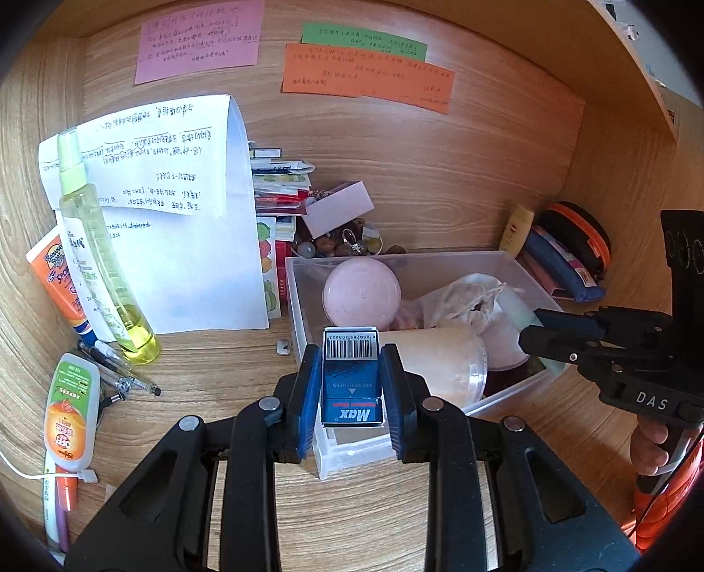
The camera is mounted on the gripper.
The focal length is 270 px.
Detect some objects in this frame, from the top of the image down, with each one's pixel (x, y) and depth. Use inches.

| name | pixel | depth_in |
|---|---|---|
| orange sticky note | [309, 68] | 8.7 |
| orange sticky note | [390, 77] | 9.6 |
| pink sticky note | [349, 203] | 10.5 |
| yellow bottle | [517, 230] | 15.2 |
| white paper sheet | [185, 273] | 7.9 |
| clear plastic bin | [418, 274] | 10.7 |
| pink round container | [361, 291] | 8.1 |

